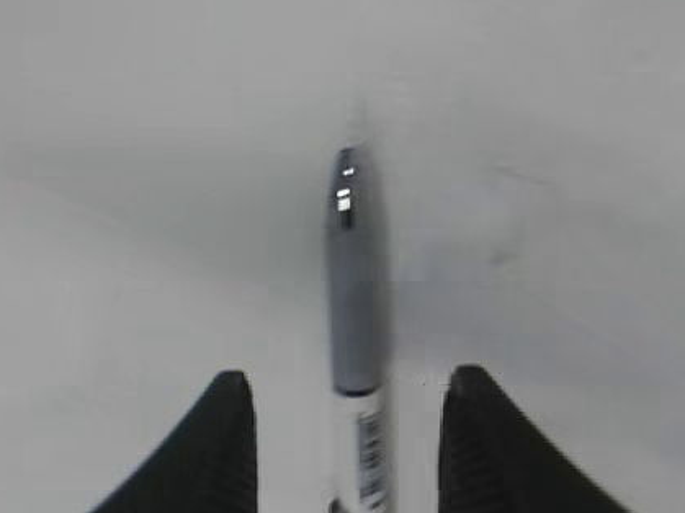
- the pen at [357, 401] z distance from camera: 19.3 centimetres
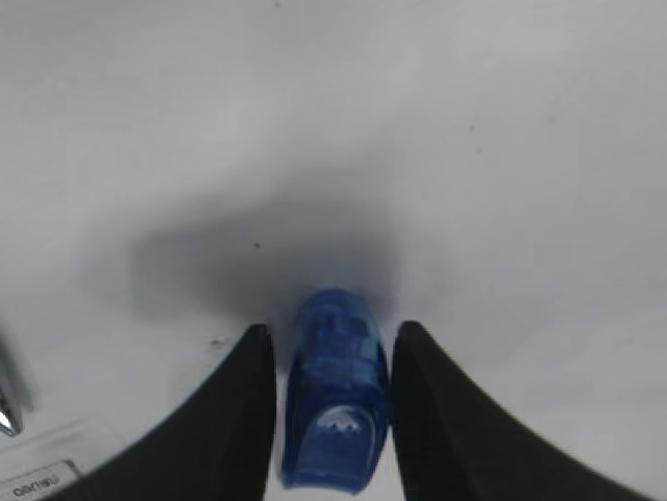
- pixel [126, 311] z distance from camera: 12.4 centimetres
